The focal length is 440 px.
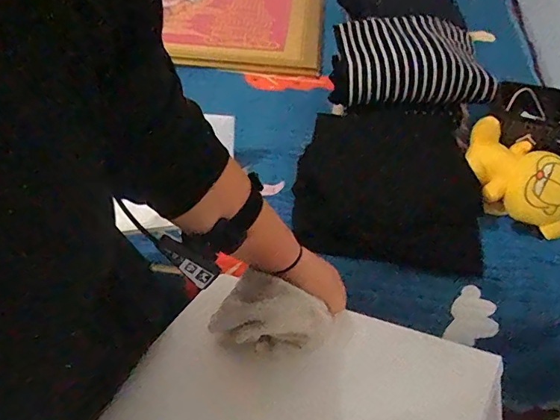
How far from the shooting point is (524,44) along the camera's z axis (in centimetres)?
109.7

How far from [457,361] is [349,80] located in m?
0.545

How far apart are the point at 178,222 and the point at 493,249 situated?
527 millimetres

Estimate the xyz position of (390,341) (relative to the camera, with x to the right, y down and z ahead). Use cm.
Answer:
(11.7, 14.0, 45.3)

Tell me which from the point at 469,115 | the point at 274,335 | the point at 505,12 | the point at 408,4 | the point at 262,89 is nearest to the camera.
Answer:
the point at 274,335

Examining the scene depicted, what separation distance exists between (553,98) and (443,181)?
24.4cm

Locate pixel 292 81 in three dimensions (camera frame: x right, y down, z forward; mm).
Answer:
(29, -286, 1002)

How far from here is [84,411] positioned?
1.626 ft

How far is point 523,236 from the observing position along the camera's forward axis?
688 millimetres

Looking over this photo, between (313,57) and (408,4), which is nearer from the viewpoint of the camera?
(313,57)

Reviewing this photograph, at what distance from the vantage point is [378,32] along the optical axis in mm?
821

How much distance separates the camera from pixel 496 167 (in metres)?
0.701

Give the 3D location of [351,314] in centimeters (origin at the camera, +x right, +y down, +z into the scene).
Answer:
(8.0, 11.8, 48.3)

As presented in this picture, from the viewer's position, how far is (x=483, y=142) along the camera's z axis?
2.408 ft

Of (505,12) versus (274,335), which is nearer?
(274,335)

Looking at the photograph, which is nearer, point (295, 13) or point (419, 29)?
point (419, 29)

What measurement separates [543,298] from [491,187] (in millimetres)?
191

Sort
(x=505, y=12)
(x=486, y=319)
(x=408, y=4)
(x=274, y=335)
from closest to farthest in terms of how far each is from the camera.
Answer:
(x=274, y=335) < (x=486, y=319) < (x=505, y=12) < (x=408, y=4)

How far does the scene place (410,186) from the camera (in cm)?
79.7

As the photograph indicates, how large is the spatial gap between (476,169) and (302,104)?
1.296 feet

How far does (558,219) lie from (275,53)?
727 millimetres

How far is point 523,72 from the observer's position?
111.0 centimetres

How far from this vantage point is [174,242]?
435 millimetres
